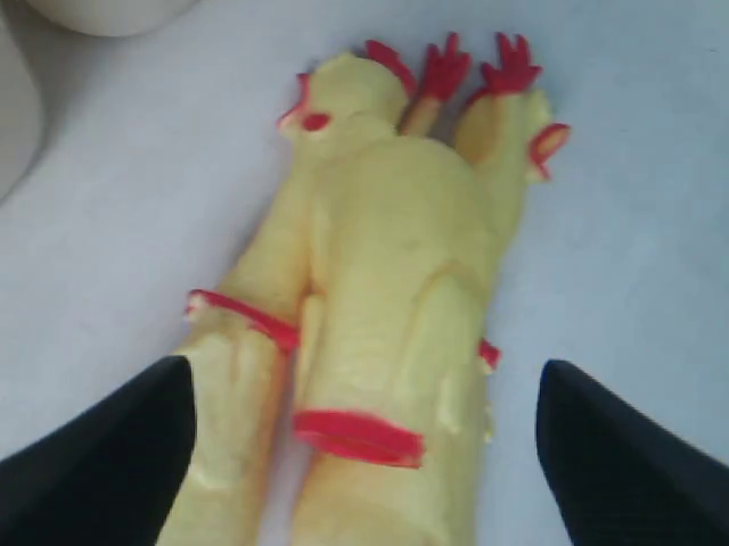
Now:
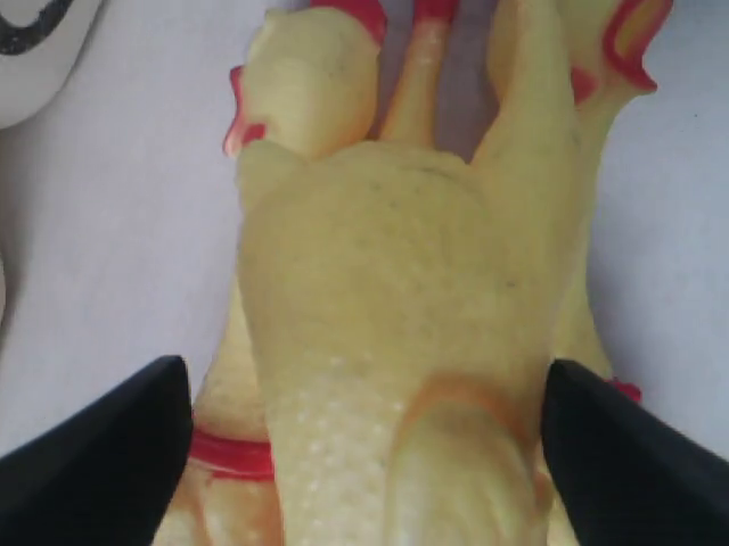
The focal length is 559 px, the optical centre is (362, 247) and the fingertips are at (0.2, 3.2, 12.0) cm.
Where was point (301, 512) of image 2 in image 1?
[349, 324]
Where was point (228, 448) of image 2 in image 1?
[259, 314]
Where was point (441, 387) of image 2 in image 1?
[455, 266]
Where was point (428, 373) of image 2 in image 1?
[450, 257]
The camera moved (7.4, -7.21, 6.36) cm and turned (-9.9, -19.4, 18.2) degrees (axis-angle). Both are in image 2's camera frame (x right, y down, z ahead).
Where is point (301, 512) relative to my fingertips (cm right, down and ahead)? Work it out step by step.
Same point in image 1: (349, 324)
Lens distortion: small
Without the rotation = (349, 324) rotated by (9.9, 19.4, -18.2) degrees = (552, 198)
Shift in y = 198 - 512 = -314 px
Pixels from centre = 198 - 247 = -49 px
Depth = (focal length * move down - pixels from centre * move ahead) / shift = (559 * (-7.21) - (-49) * 6.36) / (-314) = (-4030.39 - (-311.64)) / (-314) = -3718.75 / (-314) = 11.8 cm
Right of the camera = (x - centre x) * depth / focal length = (301 - 362) * 11.8 / 559 = -1.3 cm
Down from the camera = (y - centre y) * depth / focal length = (512 - 247) * 11.8 / 559 = 5.6 cm
From the fingertips = (right, down, depth) - fingertips = (-1.3, 5.6, 11.8) - (0.2, 3.2, 12.0) = (-1.5, 2.4, -0.2) cm
Between the fingers? no
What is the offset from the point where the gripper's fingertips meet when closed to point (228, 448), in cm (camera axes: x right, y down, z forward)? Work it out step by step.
Same point in image 1: (259, 314)
Lens distortion: small
Without the rotation = (259, 314) rotated by (9.9, 19.4, -18.2) degrees = (458, 216)
Shift in y = 216 - 448 = -232 px
Pixels from centre = 216 - 247 = -31 px
Depth = (focal length * move down - pixels from centre * move ahead) / shift = (559 * (-7.21) - (-31) * 6.36) / (-232) = (-4030.39 - (-197.16)) / (-232) = -3833.23 / (-232) = 16.5 cm
Right of the camera = (x - centre x) * depth / focal length = (228 - 362) * 16.5 / 559 = -4.0 cm
Down from the camera = (y - centre y) * depth / focal length = (448 - 247) * 16.5 / 559 = 5.9 cm
From the fingertips = (right, down, depth) - fingertips = (-4.0, 5.9, 16.5) - (0.2, 3.2, 12.0) = (-4.2, 2.7, 4.5) cm
Between the fingers? no
